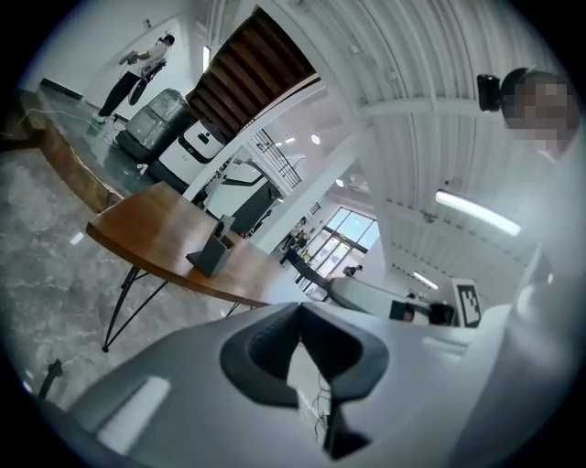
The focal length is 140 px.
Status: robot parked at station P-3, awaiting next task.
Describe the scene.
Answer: A tilted fisheye view shows a bright indoor space with a white beamed ceiling and a grey floor. A wooden table with thin dark legs holds a dark box-like item, and large windows are visible in the background. A person stands at the upper left, and another person with a blurred face is at the upper right.
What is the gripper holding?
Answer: Nothing, it looks empty.
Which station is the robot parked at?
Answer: The robot is parked at station P-3.
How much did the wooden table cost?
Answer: The photo can't show what the wooden table cost.
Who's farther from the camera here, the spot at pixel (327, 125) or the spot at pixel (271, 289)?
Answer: The spot at pixel (327, 125).
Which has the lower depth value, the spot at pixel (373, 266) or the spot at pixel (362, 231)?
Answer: The spot at pixel (373, 266).
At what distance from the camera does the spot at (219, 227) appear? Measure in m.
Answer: Roughly 0.34 m.
